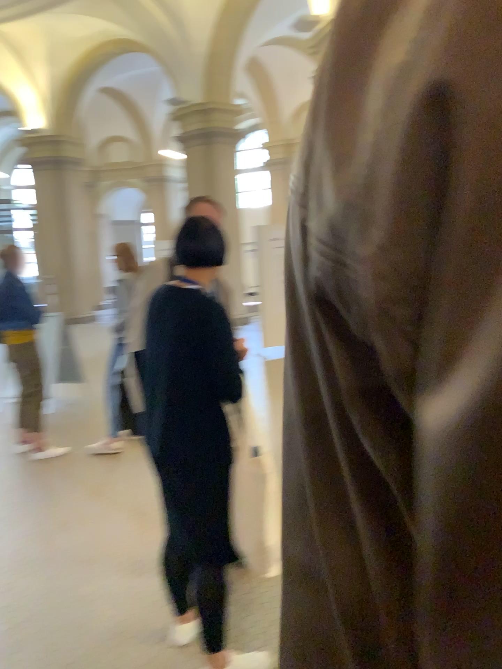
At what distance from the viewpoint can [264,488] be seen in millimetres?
1863

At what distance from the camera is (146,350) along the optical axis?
1.92m

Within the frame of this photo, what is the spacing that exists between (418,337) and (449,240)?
32mm

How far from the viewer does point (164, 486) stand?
6.36 feet

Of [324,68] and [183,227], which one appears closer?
[324,68]

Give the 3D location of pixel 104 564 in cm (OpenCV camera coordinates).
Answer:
(-73, 115, 275)

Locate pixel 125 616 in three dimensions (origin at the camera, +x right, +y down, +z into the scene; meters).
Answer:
(-0.53, 1.19, 2.34)

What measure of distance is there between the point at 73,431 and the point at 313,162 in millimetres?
5134

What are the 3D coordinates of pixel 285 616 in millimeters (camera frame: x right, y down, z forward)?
(19, 161, 315)

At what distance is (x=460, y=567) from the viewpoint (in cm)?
16

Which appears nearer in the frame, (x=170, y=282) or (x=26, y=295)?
(x=170, y=282)

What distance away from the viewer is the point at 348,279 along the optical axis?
0.19 meters

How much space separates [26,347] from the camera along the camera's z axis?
434 cm

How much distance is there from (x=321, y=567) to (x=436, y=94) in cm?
21

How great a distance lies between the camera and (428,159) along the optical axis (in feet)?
0.53

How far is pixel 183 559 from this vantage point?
199 cm

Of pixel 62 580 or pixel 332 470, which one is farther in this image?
pixel 62 580

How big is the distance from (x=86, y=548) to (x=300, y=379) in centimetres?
301

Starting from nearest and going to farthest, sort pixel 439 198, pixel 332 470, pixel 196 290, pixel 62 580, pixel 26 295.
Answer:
pixel 439 198
pixel 332 470
pixel 196 290
pixel 62 580
pixel 26 295

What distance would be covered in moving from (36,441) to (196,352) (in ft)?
10.4

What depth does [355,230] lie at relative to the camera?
0.65ft

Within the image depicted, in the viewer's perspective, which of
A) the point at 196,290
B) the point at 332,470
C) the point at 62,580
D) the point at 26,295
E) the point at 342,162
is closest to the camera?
the point at 342,162

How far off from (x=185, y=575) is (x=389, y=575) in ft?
6.48
